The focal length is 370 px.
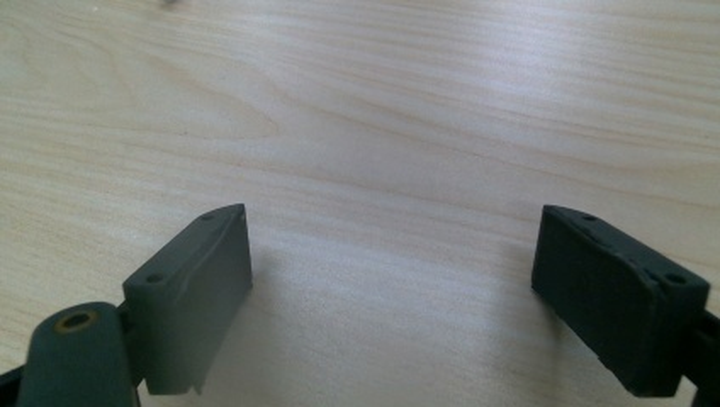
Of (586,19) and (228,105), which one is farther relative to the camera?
(586,19)

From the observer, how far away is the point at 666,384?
0.216ft

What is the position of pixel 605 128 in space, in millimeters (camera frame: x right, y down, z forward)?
(93, -28, 138)

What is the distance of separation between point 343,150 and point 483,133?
0.052 m

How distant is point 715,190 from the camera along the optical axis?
0.415 feet

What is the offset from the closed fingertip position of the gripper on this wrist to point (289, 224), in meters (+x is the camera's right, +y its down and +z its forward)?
(-0.031, 0.000, 0.006)

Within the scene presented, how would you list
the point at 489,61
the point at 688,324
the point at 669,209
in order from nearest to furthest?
1. the point at 688,324
2. the point at 669,209
3. the point at 489,61

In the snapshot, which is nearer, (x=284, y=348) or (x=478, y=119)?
(x=284, y=348)

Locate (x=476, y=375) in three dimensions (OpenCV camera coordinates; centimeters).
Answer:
(3.2, 4.7, 9.9)

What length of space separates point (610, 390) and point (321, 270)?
7.8 cm

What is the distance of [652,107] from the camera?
0.143 m

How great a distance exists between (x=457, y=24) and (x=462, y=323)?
0.425 feet

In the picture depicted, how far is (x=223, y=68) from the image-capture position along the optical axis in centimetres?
14.9

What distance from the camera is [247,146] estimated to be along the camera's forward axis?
5.19 inches

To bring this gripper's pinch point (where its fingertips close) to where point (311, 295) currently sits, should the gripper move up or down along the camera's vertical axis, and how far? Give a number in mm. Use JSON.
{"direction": "down", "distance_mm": 21}

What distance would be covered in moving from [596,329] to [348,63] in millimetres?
124

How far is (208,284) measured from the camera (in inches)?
2.84

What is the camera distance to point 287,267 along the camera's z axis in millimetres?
112

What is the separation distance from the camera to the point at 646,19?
0.554 feet

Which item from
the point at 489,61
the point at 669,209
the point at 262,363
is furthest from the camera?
the point at 489,61

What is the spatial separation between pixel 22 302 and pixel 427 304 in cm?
11.7

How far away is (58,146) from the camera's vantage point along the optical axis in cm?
13.0

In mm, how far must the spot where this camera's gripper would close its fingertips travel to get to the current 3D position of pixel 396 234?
7

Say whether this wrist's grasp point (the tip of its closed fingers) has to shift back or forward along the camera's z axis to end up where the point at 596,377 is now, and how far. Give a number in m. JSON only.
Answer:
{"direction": "back", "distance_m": 0.026}

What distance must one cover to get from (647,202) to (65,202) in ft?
0.637

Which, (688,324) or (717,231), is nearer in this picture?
(688,324)

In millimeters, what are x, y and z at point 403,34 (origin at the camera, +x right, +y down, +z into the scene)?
(19, -74, 161)
